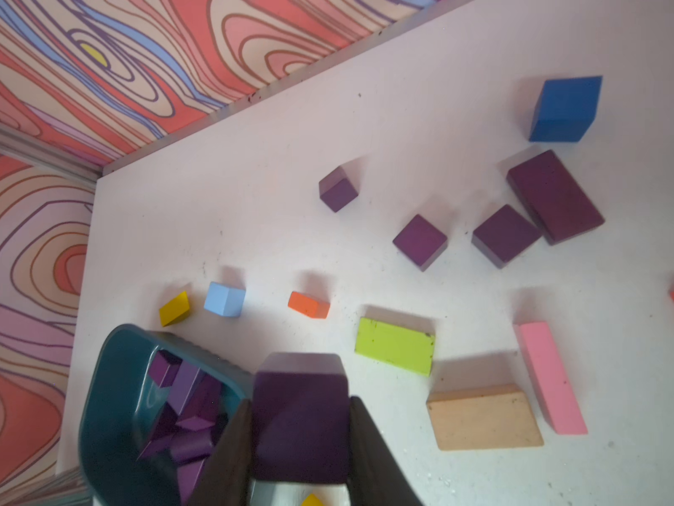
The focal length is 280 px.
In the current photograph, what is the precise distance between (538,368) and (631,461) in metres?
0.07

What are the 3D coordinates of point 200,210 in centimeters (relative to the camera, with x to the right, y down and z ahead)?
(-19.6, -5.6, 38.1)

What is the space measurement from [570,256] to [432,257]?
3.60 inches

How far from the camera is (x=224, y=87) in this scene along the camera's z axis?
0.40 metres

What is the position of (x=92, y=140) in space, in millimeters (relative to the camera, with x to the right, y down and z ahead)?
(-453, -195, 464)

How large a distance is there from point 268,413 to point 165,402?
331mm

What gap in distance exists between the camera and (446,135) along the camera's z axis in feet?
0.92

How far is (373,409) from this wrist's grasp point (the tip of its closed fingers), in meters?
0.18

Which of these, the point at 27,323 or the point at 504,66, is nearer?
the point at 504,66

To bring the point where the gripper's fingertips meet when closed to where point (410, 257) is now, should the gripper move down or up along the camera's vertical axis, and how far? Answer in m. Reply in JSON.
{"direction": "up", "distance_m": 0.047}

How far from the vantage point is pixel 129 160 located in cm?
50.1

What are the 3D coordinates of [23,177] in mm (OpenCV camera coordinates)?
(-568, -127, 437)

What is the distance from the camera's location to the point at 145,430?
1.104 feet

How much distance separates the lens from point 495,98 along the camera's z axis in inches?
10.67

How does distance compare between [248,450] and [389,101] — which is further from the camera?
[389,101]

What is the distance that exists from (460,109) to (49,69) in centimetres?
51.8

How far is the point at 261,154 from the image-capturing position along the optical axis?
35.9cm

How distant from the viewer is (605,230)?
227 millimetres

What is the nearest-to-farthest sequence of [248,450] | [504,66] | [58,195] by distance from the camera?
[248,450] → [504,66] → [58,195]

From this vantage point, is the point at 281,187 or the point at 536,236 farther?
the point at 281,187

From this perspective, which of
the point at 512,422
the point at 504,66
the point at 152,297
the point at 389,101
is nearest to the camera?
the point at 512,422

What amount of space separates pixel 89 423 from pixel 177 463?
0.373ft

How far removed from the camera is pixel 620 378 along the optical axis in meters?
0.21

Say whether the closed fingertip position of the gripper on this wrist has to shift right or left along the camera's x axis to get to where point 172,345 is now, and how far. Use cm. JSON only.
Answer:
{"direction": "left", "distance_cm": 15.5}

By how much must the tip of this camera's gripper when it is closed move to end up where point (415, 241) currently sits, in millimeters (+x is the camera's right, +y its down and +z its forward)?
(74, -59, 147)

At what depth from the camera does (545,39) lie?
0.873 feet

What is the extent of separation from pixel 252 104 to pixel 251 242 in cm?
20.4
